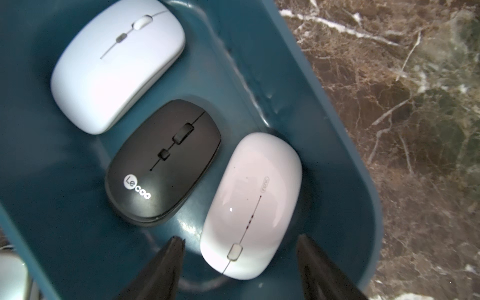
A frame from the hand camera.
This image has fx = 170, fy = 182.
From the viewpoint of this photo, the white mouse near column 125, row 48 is 12.1 cm away.
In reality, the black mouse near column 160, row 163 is 5.7 cm wide.
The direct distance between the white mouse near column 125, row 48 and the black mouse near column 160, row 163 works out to 8.2 cm.
